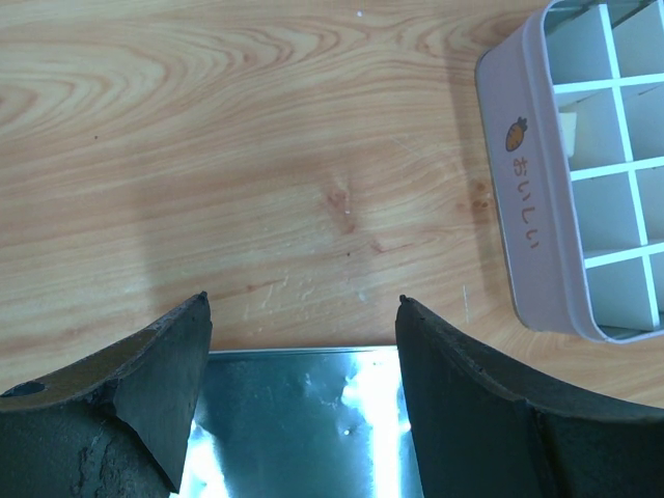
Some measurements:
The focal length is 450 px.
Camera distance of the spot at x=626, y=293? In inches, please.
10.2 in or so.
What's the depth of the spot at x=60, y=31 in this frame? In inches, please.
The depth is 8.9 in.
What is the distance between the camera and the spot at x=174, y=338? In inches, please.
I'd say 4.1 in.
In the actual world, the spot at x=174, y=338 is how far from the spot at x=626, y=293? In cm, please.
I'd say 25.4 cm.
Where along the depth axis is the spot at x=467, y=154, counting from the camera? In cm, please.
About 28.2 cm from the camera.
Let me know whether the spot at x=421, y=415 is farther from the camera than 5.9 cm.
yes
